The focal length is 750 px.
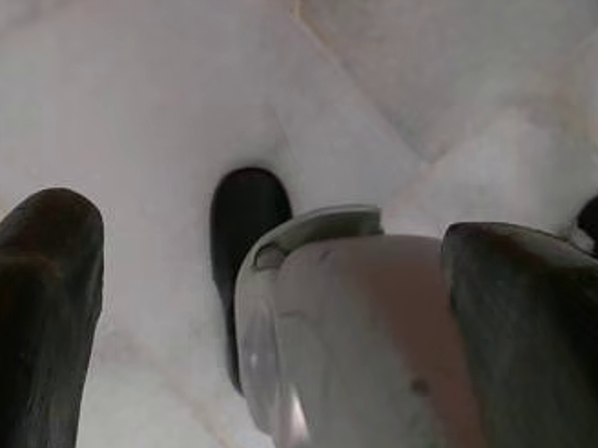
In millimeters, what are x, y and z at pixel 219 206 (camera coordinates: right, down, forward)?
(-67, -14, 613)

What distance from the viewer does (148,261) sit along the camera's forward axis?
0.62 meters

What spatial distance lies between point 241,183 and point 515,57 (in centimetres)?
25.8

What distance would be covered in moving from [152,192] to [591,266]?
0.56 m

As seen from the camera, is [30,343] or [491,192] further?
[491,192]

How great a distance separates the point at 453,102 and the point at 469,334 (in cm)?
56.9

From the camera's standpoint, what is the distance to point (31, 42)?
0.59 m

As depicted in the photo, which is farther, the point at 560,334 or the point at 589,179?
the point at 589,179

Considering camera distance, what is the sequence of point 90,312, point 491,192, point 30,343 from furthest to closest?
point 491,192
point 90,312
point 30,343

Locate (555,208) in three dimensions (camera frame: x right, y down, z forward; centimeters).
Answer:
(22.0, -1.4, 66.8)

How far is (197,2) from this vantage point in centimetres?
60.8

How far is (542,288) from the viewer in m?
0.08

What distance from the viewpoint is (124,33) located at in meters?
0.60

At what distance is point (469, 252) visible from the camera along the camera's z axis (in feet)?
0.33

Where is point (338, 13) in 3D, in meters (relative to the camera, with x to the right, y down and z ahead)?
(0.032, -0.178, 0.625)

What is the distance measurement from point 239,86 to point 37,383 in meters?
0.57

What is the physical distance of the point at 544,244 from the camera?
9.0cm

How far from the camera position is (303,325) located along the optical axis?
0.24 m

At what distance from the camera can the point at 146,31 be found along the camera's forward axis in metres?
0.60

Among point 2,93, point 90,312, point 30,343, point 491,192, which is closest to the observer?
point 30,343

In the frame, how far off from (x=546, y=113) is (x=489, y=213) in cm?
9.9

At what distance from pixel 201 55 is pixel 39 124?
0.15 metres
